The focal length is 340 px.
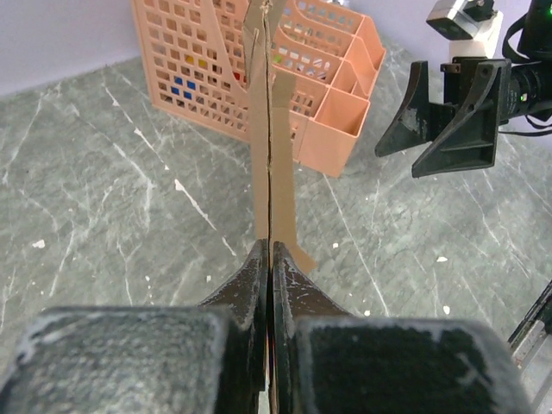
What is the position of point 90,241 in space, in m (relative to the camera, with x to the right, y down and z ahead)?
(-0.223, 0.039, 0.406)

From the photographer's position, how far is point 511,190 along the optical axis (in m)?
0.56

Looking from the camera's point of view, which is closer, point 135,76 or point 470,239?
point 470,239

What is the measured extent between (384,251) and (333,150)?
0.15m

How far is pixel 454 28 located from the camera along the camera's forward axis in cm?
34.1

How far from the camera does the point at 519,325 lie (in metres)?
0.43

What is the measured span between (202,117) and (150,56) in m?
0.11

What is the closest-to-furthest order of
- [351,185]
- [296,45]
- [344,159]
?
[344,159], [351,185], [296,45]

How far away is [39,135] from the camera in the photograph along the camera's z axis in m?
0.48

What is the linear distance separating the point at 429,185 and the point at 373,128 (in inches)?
5.46

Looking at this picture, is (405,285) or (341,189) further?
(341,189)

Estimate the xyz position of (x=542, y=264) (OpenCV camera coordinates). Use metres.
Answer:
(0.388, 0.080, 0.483)

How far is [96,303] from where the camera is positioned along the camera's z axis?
0.37 meters

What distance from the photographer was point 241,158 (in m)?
0.51

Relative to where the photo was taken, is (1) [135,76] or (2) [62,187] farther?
(1) [135,76]

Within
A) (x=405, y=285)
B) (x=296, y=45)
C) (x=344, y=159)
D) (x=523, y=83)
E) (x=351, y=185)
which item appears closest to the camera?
(x=523, y=83)

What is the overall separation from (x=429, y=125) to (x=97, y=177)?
0.44m

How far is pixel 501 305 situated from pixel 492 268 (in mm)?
52

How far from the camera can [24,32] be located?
48.6 centimetres

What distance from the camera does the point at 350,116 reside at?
51.3 cm

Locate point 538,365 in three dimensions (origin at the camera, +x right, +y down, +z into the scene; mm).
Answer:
(316, 187, 401)

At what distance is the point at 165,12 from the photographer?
15.85 inches

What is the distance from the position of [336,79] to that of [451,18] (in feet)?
0.67
